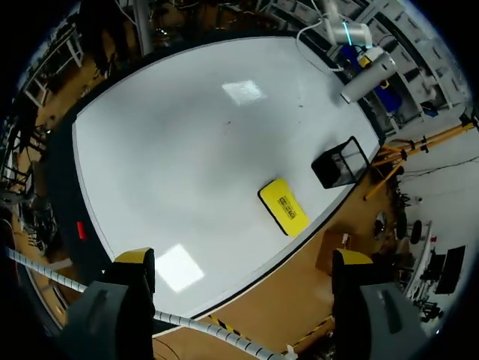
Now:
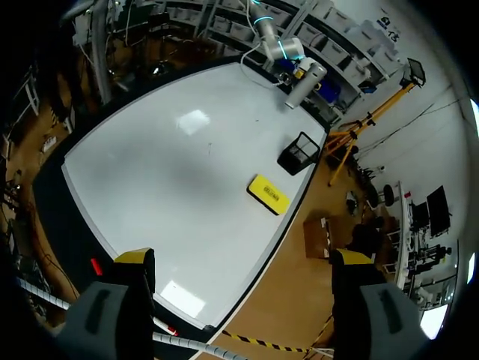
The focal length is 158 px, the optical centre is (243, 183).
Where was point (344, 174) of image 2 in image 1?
[382, 191]
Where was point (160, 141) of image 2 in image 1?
[171, 109]
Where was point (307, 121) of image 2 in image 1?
[361, 123]
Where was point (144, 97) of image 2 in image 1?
[170, 58]
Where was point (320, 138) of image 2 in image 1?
[372, 150]
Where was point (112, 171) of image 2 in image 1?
[113, 136]
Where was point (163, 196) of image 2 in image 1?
[155, 175]
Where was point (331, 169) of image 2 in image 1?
[372, 183]
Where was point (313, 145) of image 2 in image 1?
[361, 158]
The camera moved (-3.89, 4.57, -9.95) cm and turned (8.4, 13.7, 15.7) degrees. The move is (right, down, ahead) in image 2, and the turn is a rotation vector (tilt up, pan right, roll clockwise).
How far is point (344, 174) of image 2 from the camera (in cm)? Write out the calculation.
Same point in image 1: (382, 191)
Lens distortion: too large to triangulate
Depth ~ 198.8 cm
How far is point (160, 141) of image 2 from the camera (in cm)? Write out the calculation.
Same point in image 1: (171, 109)
Lens distortion: too large to triangulate
Depth ~ 35.2 cm
